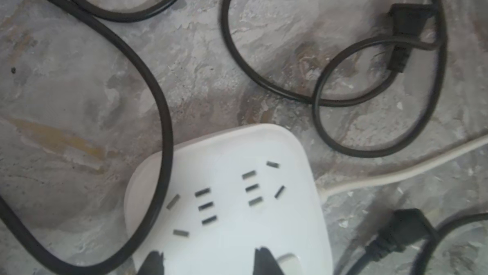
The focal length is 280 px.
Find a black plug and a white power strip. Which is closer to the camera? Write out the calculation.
Black plug: pixel (408, 227), depth ≈ 17.2 cm
White power strip: pixel (241, 203), depth ≈ 13.3 cm
Compare the depths: 13.3 < 17.2
Answer: white power strip
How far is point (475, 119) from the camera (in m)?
0.230
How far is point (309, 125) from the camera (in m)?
0.184
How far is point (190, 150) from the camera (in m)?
0.129
